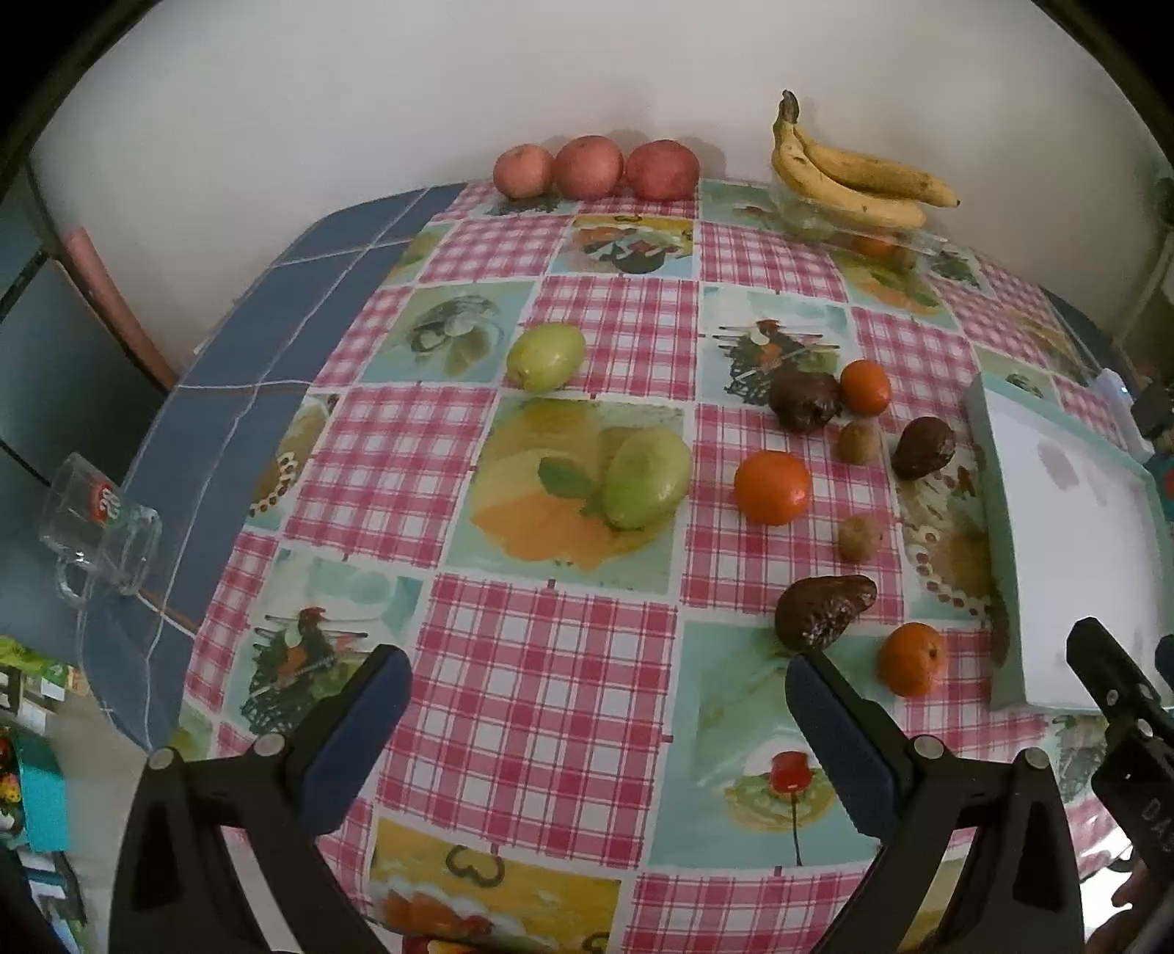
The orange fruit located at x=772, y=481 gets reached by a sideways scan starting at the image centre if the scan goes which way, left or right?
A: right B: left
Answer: A
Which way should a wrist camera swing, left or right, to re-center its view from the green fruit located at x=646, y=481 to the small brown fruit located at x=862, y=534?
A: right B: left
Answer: A
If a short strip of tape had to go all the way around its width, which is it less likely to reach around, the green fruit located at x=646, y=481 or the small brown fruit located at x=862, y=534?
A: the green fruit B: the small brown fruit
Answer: A
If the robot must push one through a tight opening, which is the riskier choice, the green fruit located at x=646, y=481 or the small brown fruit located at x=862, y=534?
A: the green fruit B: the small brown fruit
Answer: A
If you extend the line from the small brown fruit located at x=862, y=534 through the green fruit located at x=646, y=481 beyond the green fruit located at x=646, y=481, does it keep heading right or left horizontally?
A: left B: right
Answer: A
